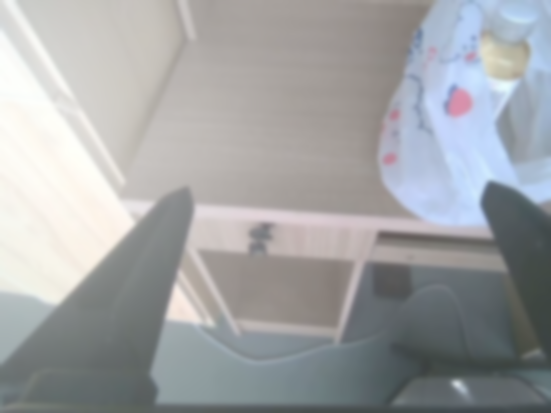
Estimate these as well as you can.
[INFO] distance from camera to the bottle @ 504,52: 358 mm
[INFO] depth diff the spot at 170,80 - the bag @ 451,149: 222 mm
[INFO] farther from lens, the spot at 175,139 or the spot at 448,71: the spot at 175,139
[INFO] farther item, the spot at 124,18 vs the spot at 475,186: the spot at 124,18
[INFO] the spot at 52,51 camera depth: 372 mm
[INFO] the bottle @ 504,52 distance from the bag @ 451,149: 111 mm
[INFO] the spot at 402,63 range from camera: 581 mm
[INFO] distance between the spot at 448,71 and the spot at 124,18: 379 mm
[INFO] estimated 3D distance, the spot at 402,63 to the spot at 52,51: 458 mm
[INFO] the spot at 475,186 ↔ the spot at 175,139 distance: 358 mm
